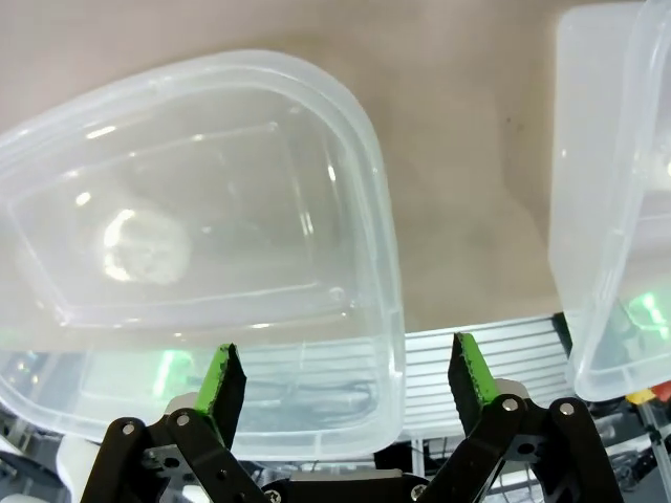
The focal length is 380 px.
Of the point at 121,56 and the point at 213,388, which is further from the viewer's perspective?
the point at 121,56

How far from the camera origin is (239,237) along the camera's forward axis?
0.228 metres

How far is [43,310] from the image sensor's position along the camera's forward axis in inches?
11.26

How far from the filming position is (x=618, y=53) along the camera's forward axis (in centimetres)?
14.3

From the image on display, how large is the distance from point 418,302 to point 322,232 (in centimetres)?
8.6

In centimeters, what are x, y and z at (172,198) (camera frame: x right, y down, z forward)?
(-9.8, -3.7, 21.3)

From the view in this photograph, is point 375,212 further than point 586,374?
Yes

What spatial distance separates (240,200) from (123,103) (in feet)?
0.295

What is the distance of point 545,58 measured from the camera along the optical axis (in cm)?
15.3

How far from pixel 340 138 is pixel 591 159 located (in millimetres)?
149

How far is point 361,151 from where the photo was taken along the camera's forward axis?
0.632ft

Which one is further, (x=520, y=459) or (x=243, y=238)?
(x=243, y=238)

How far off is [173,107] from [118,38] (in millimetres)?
52

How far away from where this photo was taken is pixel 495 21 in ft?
0.478

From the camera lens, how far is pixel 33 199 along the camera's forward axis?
0.212m

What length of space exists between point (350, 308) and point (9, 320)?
1.216 feet

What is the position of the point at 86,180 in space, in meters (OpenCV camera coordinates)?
(-0.160, -0.051, 0.204)

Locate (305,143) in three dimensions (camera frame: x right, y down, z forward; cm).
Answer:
(-1.6, -6.0, 19.1)

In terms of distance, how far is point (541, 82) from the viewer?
6.36 inches

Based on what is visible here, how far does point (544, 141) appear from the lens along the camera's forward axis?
18.2cm

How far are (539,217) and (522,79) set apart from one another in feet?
0.287
